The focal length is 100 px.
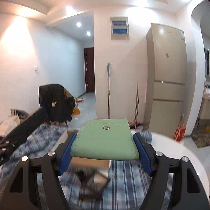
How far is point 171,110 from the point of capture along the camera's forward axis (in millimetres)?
1216

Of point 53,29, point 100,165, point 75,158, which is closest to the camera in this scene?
point 100,165

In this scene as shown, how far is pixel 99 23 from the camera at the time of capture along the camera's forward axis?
1.406 meters

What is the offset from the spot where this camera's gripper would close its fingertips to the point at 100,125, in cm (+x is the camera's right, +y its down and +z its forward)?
(-0.7, -1.1, 1.1)

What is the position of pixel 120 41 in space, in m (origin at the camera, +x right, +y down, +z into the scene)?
(0.273, -1.122, 1.478)

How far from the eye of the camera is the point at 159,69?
3.551 ft

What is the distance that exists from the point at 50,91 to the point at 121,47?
4.636ft

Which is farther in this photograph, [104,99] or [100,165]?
[104,99]

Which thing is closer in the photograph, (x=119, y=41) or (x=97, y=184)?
(x=97, y=184)

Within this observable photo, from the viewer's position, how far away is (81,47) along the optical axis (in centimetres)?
382.2

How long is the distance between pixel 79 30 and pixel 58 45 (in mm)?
824

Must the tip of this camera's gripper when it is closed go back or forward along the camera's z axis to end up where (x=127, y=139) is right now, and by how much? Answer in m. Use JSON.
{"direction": "back", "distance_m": 0.021}

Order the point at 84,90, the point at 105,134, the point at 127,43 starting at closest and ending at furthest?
the point at 105,134, the point at 127,43, the point at 84,90

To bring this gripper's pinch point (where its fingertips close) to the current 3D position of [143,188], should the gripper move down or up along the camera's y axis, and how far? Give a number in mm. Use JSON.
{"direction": "down", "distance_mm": 231}

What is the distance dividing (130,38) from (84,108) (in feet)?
7.343

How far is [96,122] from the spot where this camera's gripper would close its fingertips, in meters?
0.030

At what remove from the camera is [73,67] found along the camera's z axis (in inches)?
133.11

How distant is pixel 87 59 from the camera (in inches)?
165.68

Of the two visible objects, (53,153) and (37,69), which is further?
(37,69)

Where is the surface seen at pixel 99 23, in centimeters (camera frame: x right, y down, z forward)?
(-8.8, -154.0, 140.4)

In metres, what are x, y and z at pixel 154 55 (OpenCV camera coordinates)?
(0.634, -0.633, 1.048)

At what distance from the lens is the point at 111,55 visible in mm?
1600

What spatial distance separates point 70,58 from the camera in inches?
123.84

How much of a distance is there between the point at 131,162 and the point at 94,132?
31.4 cm

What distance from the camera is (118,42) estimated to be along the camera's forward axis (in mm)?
1490

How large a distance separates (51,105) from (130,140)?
1672mm

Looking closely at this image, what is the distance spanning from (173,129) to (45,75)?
2.872 meters
